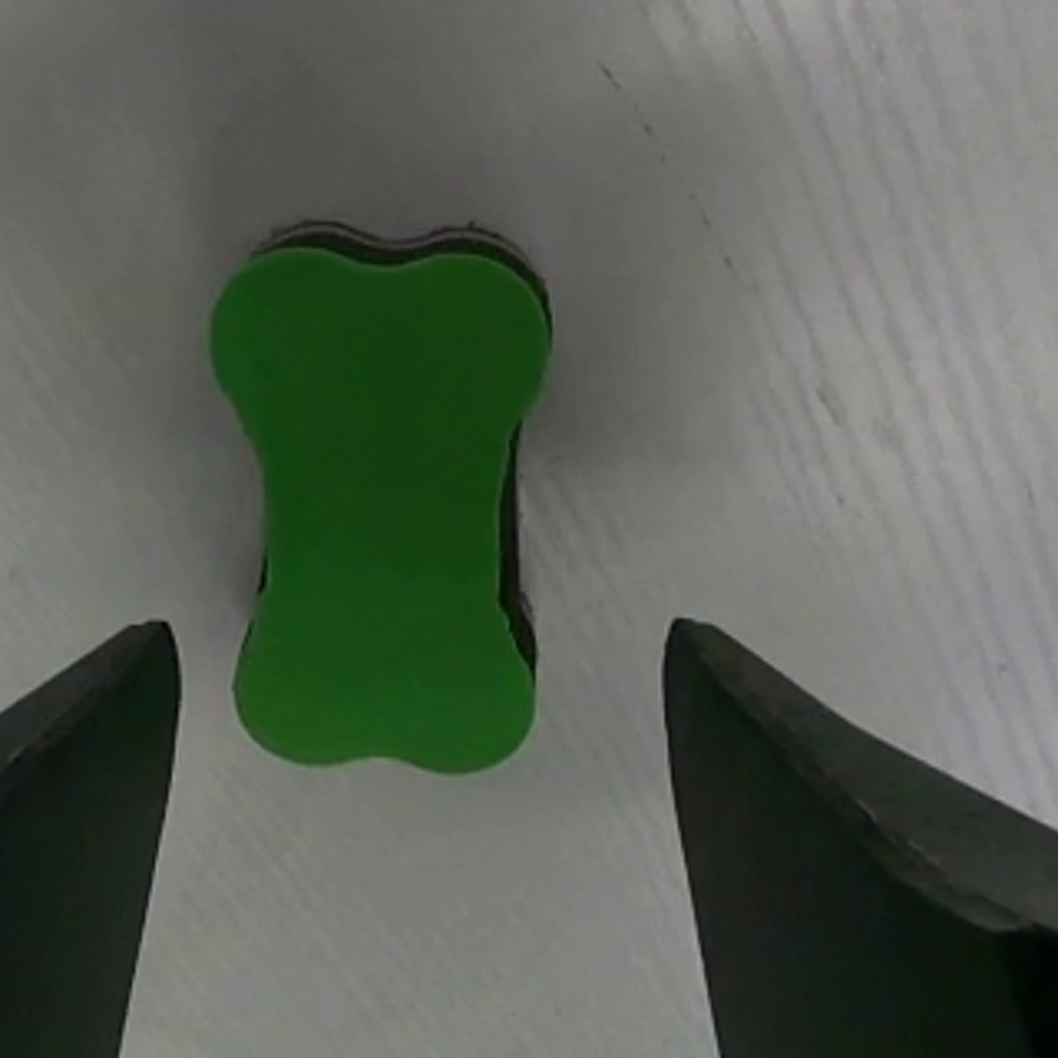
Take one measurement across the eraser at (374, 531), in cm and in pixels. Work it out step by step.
Physical size ≈ 6.9 cm
Edge pixels: (369, 757), (382, 238)
Size in the image = √((382 − 369)² + (757 − 238)²) = 519 px
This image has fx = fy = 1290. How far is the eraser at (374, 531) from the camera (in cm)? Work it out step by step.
Depth = focal length × physical size ÷ size in the image = 1290 × 6.9 ÷ 519 = 17.2 cm
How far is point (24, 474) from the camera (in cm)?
18.1
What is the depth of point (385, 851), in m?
0.204
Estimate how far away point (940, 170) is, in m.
0.154
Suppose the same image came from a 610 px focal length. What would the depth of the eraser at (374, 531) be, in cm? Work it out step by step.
Depth = focal length × physical size ÷ size in the image = 610 × 6.9 ÷ 519 = 8.1 cm
